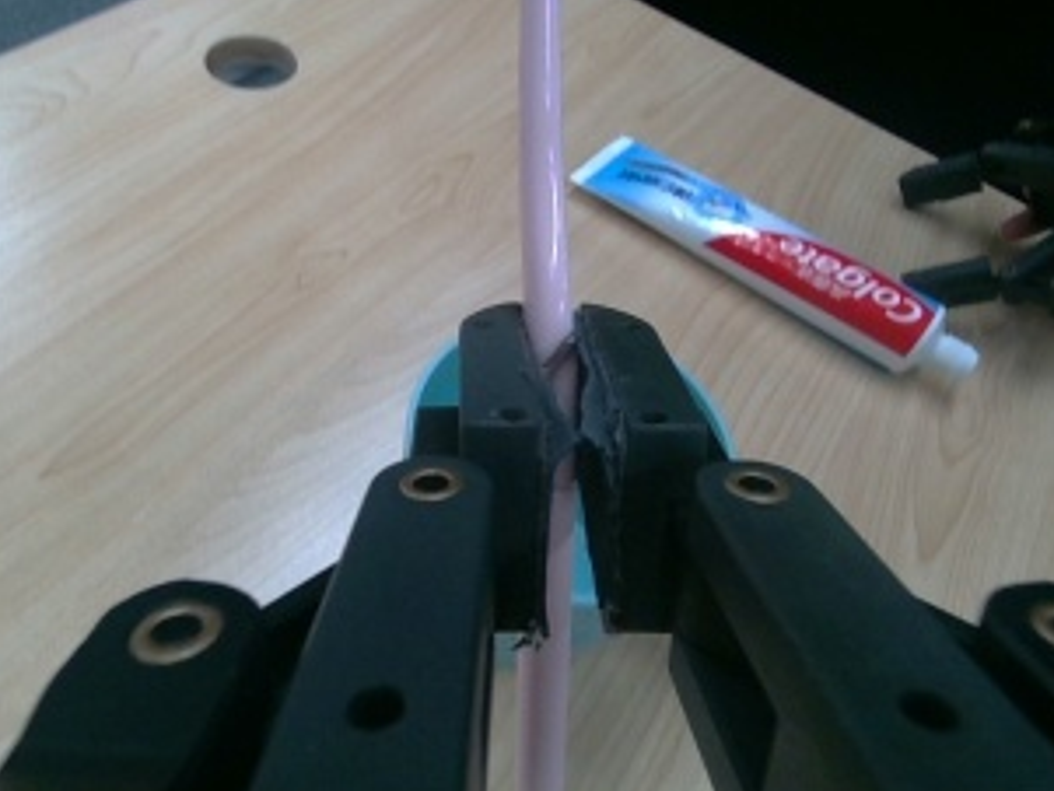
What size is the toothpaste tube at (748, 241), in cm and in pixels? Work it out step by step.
Actual size ≈ 20.9 cm
Edge pixels: (601, 155), (970, 370)
Size in pixels = √((970 − 601)² + (370 − 155)²) = 427 px
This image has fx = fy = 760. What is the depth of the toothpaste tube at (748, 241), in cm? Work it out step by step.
Distance from the camera = focal length × actual size ÷ size in pixels = 760 × 20.9 ÷ 427 = 37.2 cm
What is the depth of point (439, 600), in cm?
6.2
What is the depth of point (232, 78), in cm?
41.2
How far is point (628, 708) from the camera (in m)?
0.260
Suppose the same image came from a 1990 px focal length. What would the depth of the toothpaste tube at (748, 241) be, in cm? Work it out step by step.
Distance from the camera = focal length × actual size ÷ size in pixels = 1990 × 20.9 ÷ 427 = 97.4 cm
